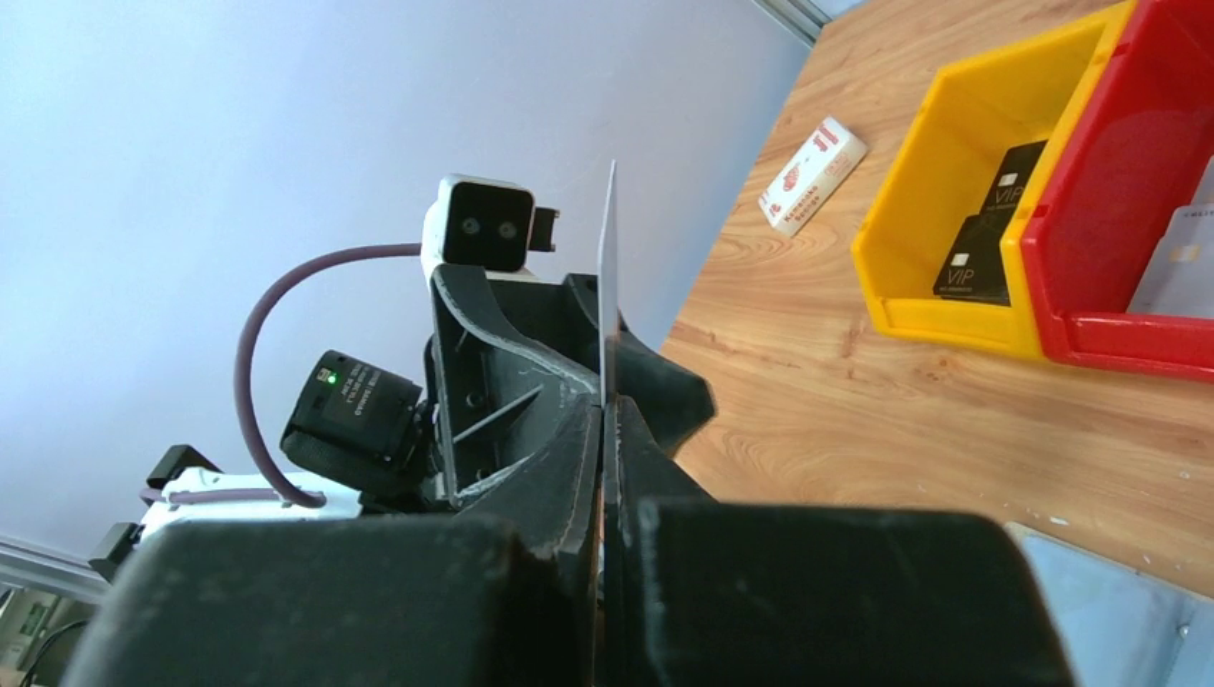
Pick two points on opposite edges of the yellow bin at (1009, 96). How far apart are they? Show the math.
Real span: about 18.1 cm
Opposite edges: (938, 341), (1013, 44)
Span in pixels = sqrt((1013 - 938)^2 + (341 - 44)^2) = 306 px
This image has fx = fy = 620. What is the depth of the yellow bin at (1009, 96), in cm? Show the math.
Depth = focal length * real span / span in pixels = 620 * 18.1 / 306 = 36.7 cm
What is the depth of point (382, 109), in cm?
71.0
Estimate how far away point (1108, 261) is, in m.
0.30
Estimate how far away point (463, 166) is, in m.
0.74
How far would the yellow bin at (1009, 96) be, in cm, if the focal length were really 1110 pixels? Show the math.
Depth = focal length * real span / span in pixels = 1110 * 18.1 / 306 = 65.7 cm
